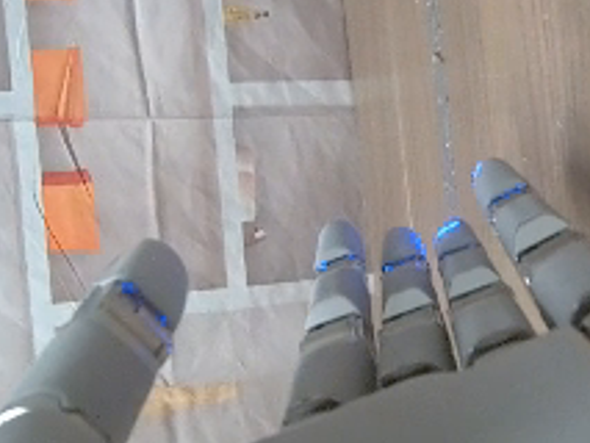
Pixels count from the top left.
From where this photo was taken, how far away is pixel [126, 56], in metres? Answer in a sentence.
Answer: Seen from the camera, pixel [126, 56] lies at a depth of 0.56 metres.
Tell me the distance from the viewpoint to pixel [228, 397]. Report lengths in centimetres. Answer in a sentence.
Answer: Pixel [228, 397] has a depth from the camera of 56 centimetres.
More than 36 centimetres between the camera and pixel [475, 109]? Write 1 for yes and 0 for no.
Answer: 0
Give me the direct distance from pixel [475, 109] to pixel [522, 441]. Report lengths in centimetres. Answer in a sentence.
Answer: Measured in 3D, the distance from pixel [475, 109] to pixel [522, 441] is 24 centimetres.
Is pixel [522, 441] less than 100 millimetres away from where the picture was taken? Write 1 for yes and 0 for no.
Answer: 1
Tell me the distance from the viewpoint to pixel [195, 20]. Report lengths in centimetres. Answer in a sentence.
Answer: In this image, the depth of pixel [195, 20] is roughly 56 centimetres.
